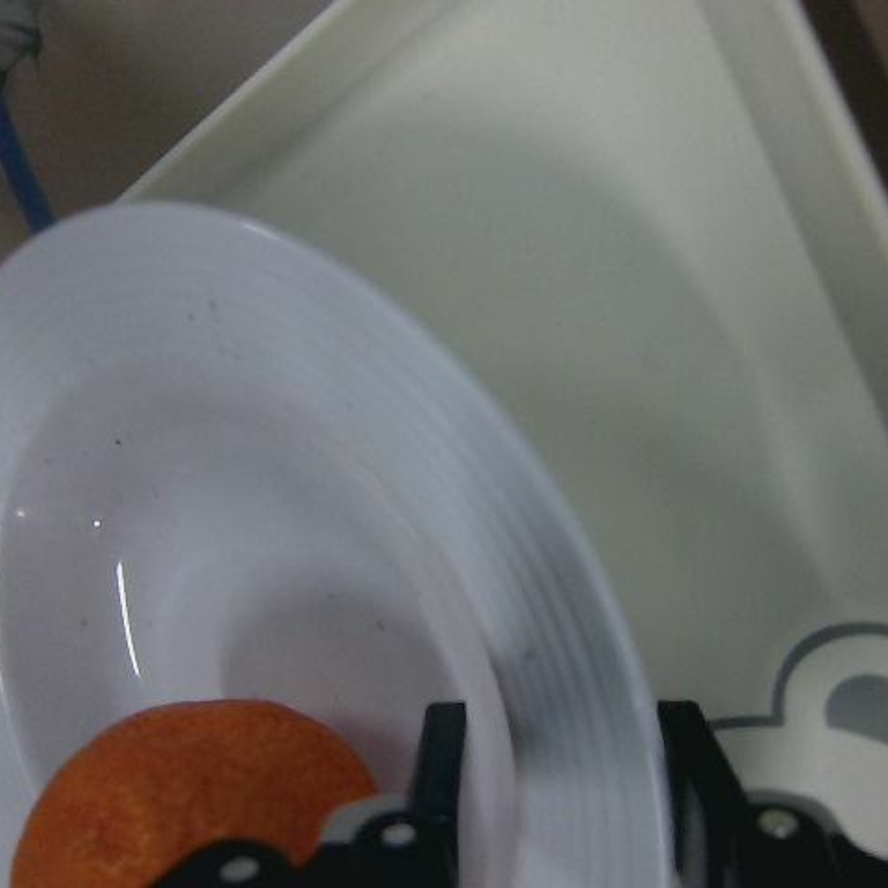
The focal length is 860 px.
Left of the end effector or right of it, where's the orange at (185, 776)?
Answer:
left
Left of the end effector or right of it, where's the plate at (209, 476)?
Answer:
left
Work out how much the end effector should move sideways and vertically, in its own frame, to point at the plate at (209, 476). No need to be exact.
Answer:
0.08m to the left, then 0.04m up
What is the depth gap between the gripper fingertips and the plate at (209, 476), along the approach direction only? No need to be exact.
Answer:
0.05m
